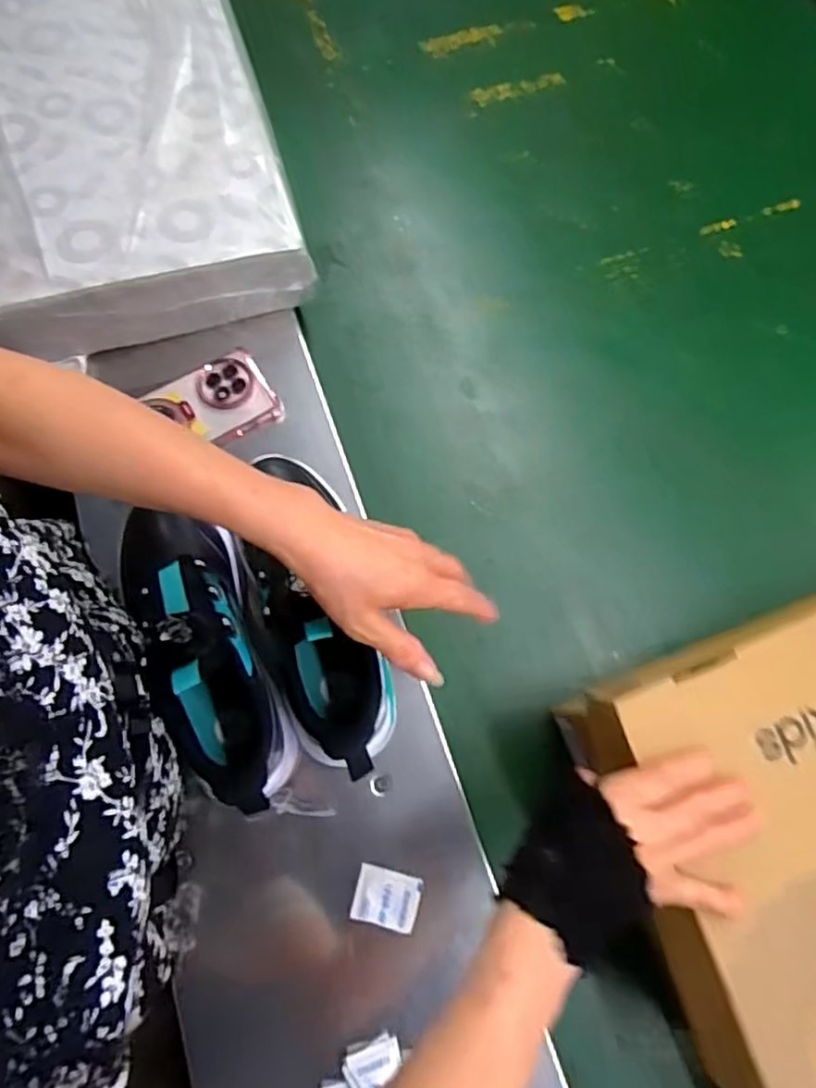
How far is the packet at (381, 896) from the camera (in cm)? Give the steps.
Edge pixels: (354, 890), (420, 908)
Actual span ≈ 4.9 cm
Span in pixels = √((420 - 354)² + (908 - 890)²) = 68 px
Focal length ≈ 660 px
Distance = focal length · actual span / span in pixels = 660 · 4.9 / 68 = 47.6 cm
